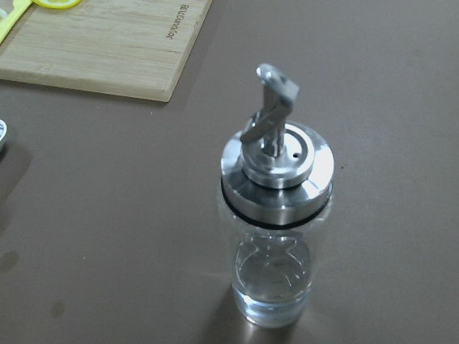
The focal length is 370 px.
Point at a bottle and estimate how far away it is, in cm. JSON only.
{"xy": [278, 163], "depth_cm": 15.8}
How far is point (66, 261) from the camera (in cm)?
31.4
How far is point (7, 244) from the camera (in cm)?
32.2
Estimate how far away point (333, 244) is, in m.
0.32
